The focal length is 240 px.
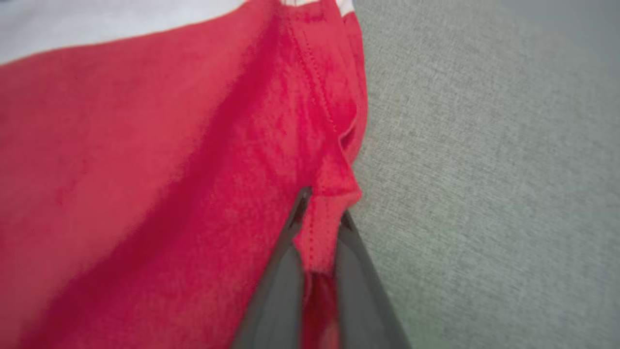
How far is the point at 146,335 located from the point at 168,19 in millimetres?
136

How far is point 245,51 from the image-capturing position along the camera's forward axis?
109mm

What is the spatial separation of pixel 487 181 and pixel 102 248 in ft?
0.517

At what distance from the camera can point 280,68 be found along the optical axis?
109 mm

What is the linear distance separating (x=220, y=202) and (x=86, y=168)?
0.178 ft

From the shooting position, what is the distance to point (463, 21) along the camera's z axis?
0.133 metres

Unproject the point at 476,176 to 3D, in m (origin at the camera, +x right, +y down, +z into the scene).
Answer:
(0.075, 0.001, 0.106)

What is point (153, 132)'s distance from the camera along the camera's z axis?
9.7cm

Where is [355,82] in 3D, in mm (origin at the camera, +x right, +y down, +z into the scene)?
(20, -41, 106)

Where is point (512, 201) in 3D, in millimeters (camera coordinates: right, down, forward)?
(91, 13, 105)

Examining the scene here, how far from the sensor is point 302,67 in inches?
4.29

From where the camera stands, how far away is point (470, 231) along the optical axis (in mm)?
100

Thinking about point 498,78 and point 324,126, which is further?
point 498,78

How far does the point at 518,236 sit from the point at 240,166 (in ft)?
0.403

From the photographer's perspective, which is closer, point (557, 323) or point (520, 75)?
point (557, 323)

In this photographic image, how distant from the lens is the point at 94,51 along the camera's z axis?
0.343 feet

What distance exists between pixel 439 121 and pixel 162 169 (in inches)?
4.82

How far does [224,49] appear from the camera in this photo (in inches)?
4.27

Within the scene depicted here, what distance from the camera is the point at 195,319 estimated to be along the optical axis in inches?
3.20

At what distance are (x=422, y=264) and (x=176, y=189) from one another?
0.102m
